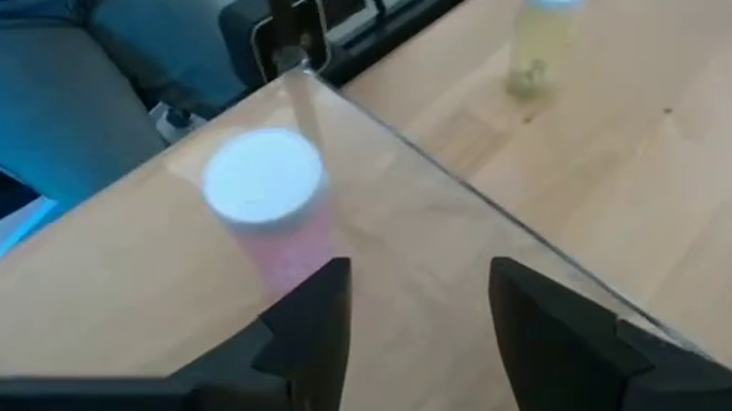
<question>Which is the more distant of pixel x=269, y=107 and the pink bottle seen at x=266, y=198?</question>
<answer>Pixel x=269, y=107</answer>
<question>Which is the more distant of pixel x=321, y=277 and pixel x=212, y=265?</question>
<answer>Pixel x=212, y=265</answer>
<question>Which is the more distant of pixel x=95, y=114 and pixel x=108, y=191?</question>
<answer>Pixel x=95, y=114</answer>
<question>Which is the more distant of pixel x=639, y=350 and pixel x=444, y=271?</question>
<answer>Pixel x=444, y=271</answer>
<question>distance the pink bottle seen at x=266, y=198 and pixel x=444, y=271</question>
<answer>7.4cm</answer>
